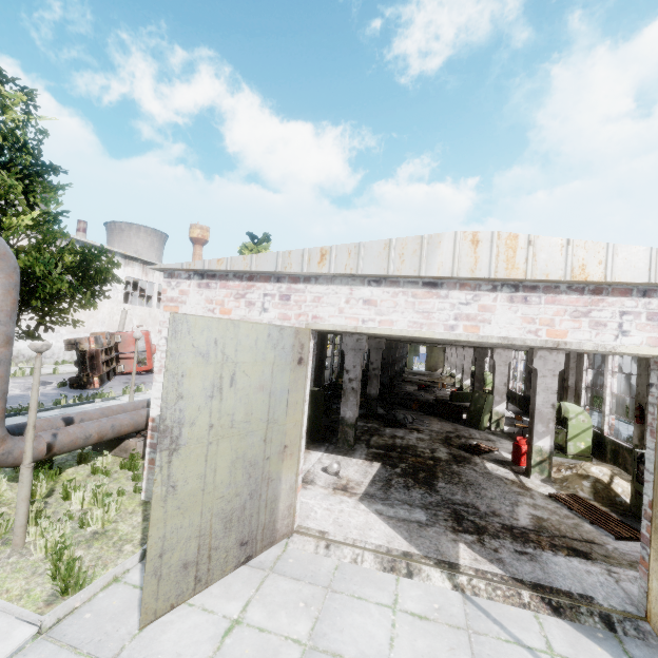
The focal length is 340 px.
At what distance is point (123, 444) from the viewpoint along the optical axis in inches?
372

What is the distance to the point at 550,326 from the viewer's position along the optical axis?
5.41m

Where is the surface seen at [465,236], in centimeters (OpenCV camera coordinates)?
(226, -153, 559)

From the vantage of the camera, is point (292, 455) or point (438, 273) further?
point (292, 455)

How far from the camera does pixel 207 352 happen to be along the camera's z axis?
4610mm

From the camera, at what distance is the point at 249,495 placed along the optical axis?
17.6 ft

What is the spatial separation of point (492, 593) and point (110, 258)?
1096 centimetres

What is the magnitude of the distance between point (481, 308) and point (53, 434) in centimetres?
904

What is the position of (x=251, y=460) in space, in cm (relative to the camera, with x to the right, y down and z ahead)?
(-123, 209, 537)

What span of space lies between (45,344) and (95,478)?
14.1ft

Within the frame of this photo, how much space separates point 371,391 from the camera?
17.5m

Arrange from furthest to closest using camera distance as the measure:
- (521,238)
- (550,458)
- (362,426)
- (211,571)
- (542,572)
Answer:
(362,426) > (550,458) > (542,572) > (521,238) > (211,571)

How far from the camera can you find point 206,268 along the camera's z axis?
6.88m

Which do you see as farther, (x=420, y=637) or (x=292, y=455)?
(x=292, y=455)

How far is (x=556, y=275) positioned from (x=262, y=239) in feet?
58.4

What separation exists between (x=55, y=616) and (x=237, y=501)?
241 centimetres

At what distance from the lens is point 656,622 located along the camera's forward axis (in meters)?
4.67

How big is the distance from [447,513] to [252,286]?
6.63 meters

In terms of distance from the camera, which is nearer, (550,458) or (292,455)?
(292,455)

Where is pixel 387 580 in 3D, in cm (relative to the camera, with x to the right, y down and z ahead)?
(95, 406, 545)

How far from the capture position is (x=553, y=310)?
213 inches

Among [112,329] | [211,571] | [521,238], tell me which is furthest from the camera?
[112,329]

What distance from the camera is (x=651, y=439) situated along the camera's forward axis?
515cm
